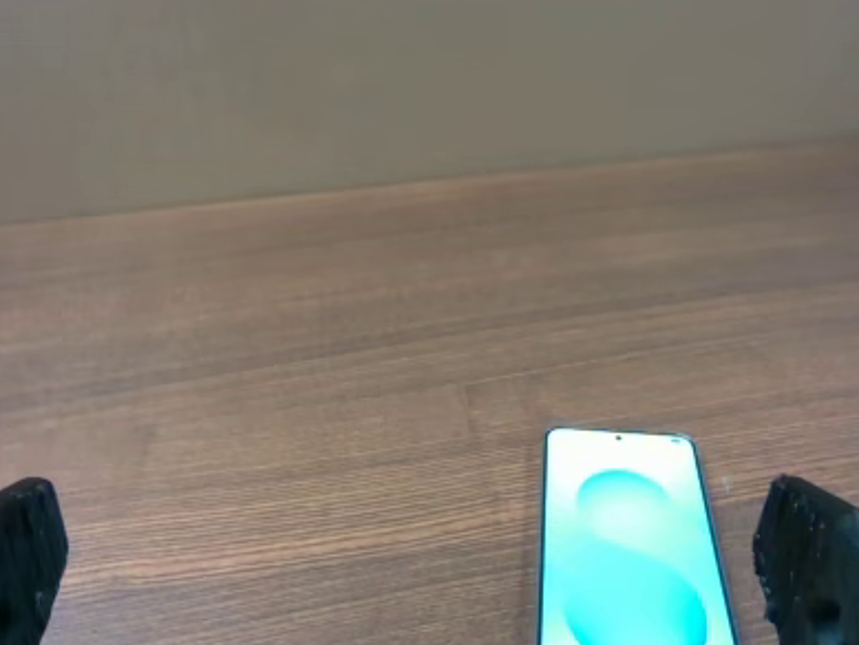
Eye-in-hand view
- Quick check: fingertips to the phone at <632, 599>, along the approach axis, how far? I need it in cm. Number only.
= 11.2
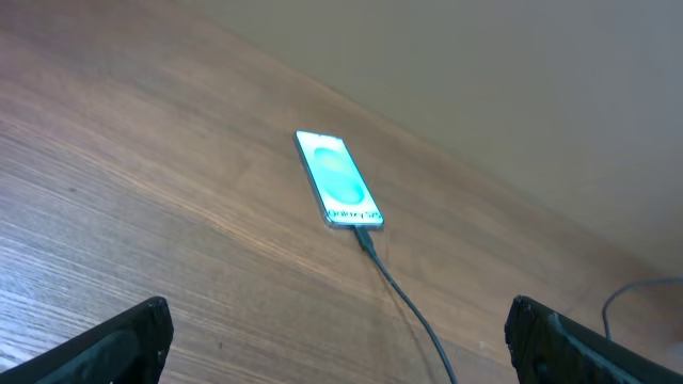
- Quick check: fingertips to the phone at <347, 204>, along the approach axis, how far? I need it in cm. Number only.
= 25.1
